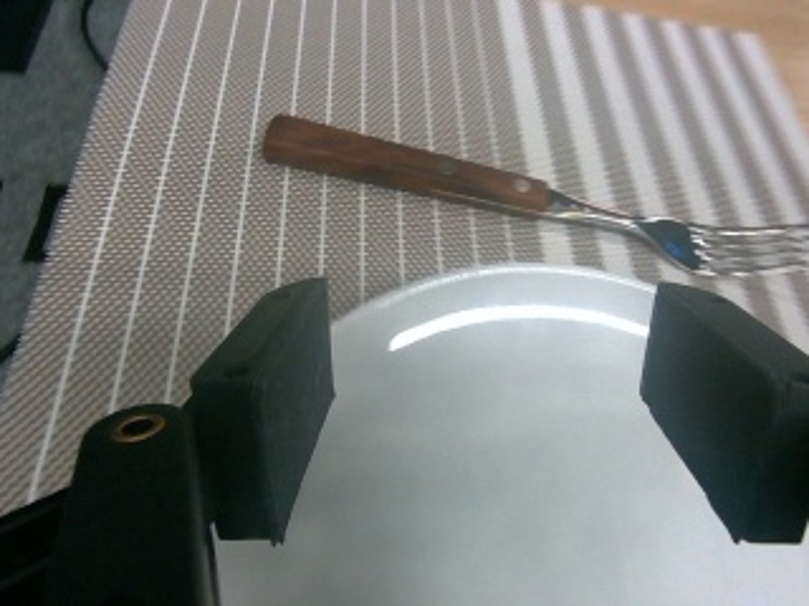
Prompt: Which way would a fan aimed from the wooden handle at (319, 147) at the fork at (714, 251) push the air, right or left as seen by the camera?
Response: right

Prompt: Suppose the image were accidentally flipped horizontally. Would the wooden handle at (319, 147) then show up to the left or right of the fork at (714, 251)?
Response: right

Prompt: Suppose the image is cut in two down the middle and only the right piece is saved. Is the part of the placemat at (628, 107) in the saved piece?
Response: yes

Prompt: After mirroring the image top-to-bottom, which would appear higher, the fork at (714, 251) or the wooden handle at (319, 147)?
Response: the fork

